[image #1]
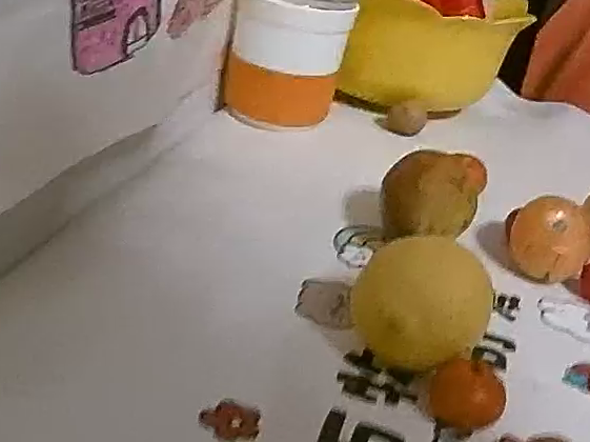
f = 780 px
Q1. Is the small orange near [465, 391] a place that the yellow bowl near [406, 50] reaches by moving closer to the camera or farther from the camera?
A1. Closer

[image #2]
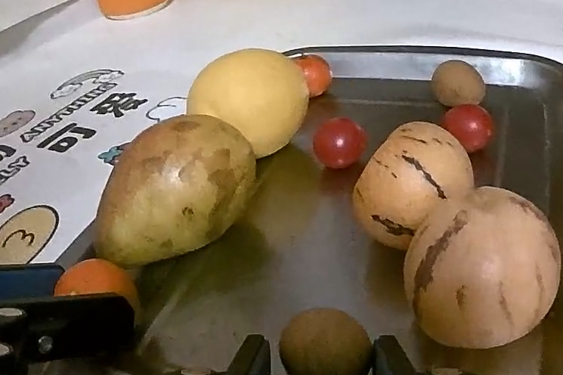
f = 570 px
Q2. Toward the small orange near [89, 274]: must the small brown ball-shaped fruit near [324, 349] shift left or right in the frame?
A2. Left

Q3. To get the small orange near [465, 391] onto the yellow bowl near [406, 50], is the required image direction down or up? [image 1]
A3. Up

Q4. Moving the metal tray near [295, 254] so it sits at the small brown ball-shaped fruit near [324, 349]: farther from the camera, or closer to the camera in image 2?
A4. Closer

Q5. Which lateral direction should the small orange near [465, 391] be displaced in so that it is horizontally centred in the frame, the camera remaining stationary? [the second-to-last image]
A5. Left

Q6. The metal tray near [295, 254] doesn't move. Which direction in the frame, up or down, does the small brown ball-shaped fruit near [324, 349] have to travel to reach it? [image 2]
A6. Up

